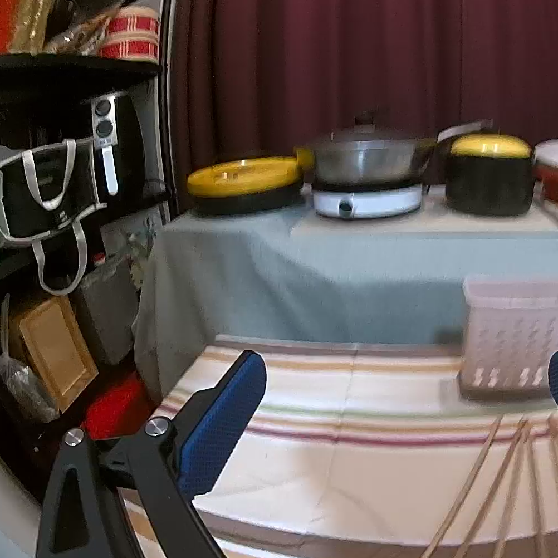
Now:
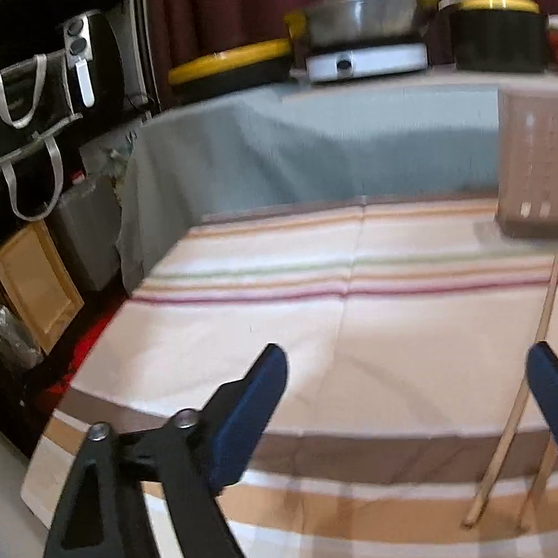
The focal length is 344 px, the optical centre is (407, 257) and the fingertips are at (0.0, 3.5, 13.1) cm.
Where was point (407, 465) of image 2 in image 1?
out of view
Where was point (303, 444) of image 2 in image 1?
[305, 540]
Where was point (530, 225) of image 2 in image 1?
[481, 392]
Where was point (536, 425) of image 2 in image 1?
[451, 543]
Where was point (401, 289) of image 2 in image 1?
[377, 439]
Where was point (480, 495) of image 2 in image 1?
out of view
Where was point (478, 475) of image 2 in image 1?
out of view
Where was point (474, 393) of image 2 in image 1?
[415, 519]
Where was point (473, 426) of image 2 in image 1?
[411, 539]
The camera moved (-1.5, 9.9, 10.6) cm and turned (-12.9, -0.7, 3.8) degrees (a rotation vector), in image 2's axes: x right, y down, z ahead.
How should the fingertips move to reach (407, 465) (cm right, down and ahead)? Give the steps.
Same point in image 1: out of view, so can't triangulate
Estimated depth ~ 15.5 cm
Right of the camera ~ 0.0 cm
Down from the camera ~ 10.8 cm
From the fingertips = (right, down, depth) - fingertips = (0.0, 10.8, 15.5) - (0.0, 3.5, 13.1) = (0.0, 7.3, 2.4) cm
Would the fingertips close on that exact spot? no
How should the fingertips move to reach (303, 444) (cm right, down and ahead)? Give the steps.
Same point in image 1: (305, 540)
Lens distortion: too large to triangulate
Estimated depth ~ 16.8 cm
Right of the camera ~ -5.9 cm
Down from the camera ~ 10.6 cm
From the fingertips = (right, down, depth) - fingertips = (-5.9, 10.6, 16.8) - (0.0, 3.5, 13.1) = (-5.9, 7.1, 3.7) cm
Would the fingertips close on that exact spot? no
